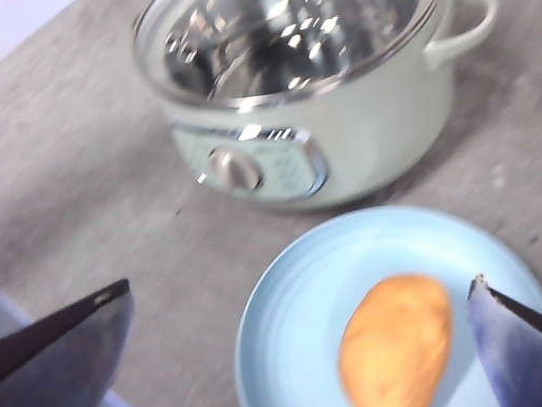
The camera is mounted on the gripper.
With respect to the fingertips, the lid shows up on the left side of the frame.
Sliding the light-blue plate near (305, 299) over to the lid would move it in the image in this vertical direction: up.
